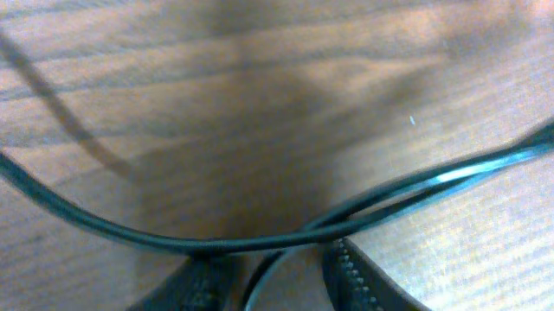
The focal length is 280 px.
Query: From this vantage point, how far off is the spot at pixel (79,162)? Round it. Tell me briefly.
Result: Roughly 9 cm from the viewpoint.
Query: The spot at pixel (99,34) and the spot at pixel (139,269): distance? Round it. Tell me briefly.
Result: Around 8 cm.
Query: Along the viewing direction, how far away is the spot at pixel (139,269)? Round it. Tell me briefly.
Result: Looks like 9 cm.
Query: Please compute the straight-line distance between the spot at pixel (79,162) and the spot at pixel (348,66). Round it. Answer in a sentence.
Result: It comes to 10 cm.
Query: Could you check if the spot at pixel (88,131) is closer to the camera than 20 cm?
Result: yes
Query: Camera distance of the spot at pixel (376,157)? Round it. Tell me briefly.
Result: Depth: 10 cm.
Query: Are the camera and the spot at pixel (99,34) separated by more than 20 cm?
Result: no
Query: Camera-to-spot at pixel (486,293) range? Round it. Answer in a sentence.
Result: The depth is 10 cm.
